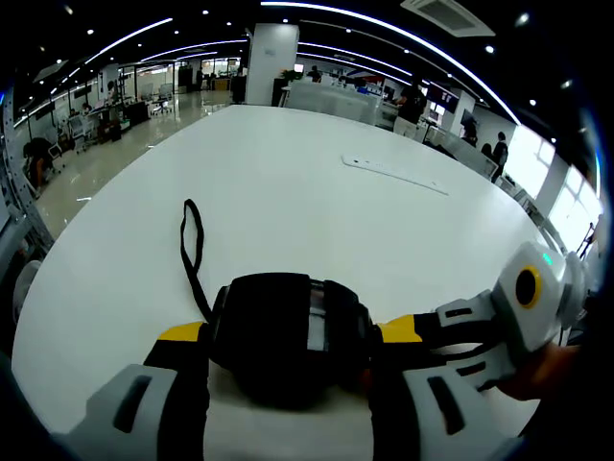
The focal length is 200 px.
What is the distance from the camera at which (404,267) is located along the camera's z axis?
0.209m

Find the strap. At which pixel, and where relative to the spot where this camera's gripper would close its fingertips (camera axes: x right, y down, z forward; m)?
[192, 245], offset (-0.113, -0.047, 0.072)

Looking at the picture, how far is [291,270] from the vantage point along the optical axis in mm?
186

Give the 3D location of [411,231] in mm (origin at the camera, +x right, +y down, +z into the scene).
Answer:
(161, -3, 260)

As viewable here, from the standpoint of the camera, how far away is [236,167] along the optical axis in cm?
31.4

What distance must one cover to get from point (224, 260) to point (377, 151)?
512 mm

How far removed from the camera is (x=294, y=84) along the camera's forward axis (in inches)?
32.76

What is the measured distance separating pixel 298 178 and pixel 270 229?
0.129 metres

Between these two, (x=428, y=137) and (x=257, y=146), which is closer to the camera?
(x=257, y=146)

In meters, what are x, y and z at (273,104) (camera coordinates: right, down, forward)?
(-0.596, -3.083, 4.086)

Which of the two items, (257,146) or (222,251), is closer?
(222,251)

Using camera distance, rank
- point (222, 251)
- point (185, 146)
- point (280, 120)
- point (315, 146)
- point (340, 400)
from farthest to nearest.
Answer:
point (280, 120) > point (315, 146) > point (185, 146) > point (222, 251) > point (340, 400)

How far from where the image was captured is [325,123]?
2.188ft

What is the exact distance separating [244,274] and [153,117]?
531.8cm

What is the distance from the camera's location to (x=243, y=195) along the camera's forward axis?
25.9 centimetres

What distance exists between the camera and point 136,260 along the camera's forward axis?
158mm

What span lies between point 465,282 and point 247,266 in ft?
0.920

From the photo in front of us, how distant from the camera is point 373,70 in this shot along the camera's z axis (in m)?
4.387
